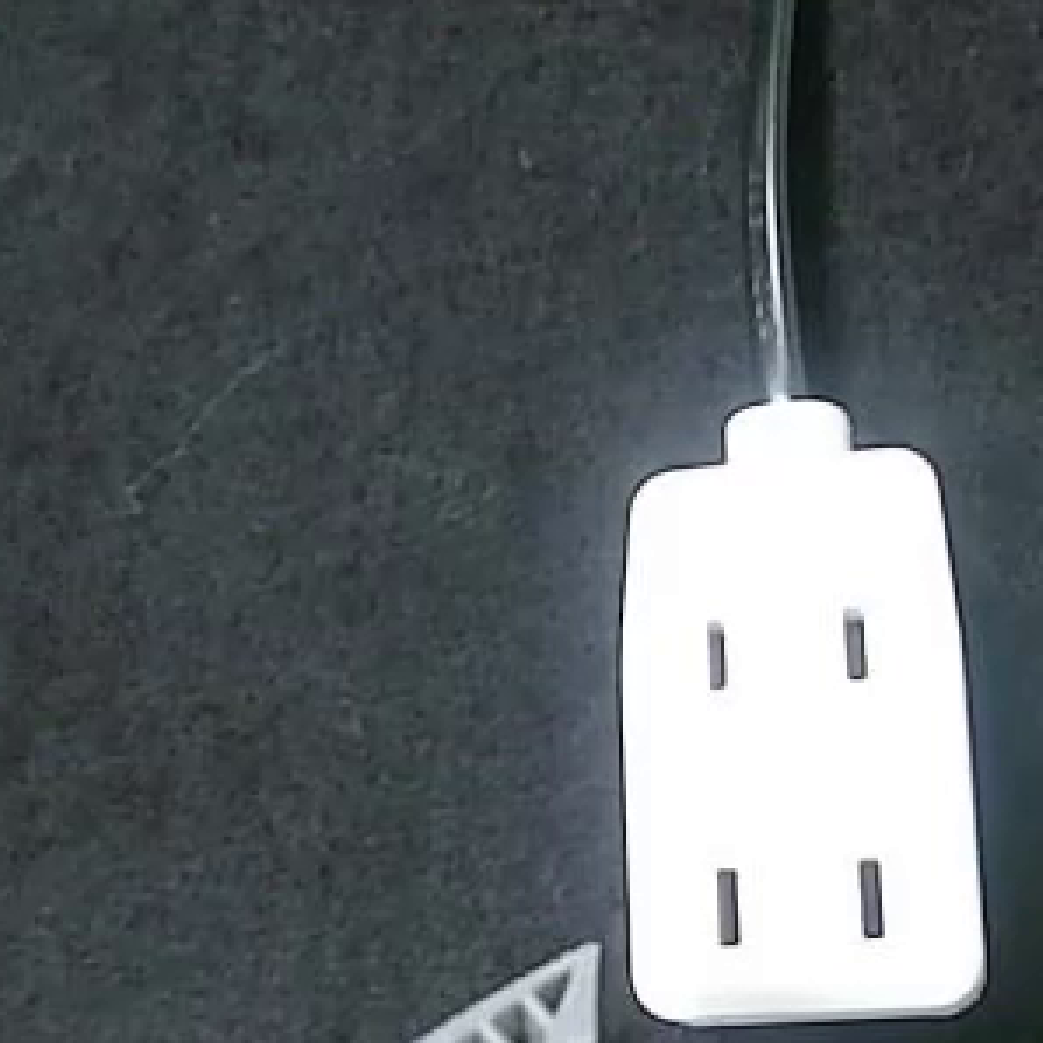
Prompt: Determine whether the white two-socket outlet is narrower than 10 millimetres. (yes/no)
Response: no

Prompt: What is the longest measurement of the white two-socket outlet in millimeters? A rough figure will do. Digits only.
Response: 56

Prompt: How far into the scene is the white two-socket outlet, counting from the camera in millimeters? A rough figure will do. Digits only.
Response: 133

